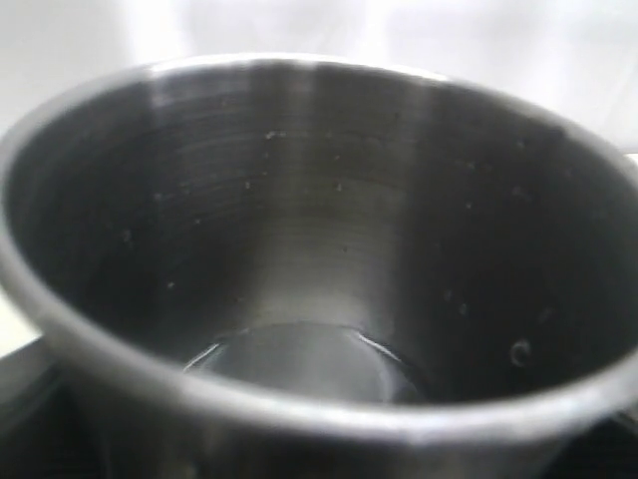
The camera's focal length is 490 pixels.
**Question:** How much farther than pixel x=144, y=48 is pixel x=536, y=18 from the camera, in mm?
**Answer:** 70 mm.

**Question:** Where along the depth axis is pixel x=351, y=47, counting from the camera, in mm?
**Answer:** 344 mm.

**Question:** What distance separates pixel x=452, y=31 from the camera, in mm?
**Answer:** 361 mm.

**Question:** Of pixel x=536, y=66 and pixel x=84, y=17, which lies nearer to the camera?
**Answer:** Pixel x=84, y=17.

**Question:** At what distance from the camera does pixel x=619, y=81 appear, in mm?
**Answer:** 430 mm.

